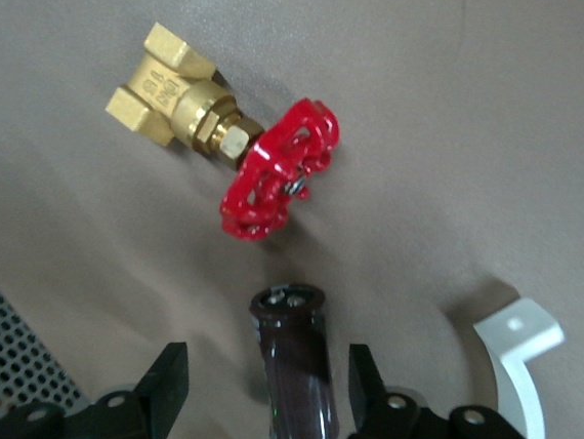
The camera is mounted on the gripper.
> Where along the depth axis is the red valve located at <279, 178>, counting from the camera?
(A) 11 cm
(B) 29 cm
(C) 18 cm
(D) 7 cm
A
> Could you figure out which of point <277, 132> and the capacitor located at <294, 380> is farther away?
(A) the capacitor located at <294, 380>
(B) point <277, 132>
A
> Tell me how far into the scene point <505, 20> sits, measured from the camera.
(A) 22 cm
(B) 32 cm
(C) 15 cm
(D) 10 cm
C
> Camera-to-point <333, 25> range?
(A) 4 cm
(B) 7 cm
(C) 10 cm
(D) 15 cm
D
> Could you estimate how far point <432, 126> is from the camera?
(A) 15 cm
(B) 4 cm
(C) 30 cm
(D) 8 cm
A
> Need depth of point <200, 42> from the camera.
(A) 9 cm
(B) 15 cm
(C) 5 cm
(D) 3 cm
B
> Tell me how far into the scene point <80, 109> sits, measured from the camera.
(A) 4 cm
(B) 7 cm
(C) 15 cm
C
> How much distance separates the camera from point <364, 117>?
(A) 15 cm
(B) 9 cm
A
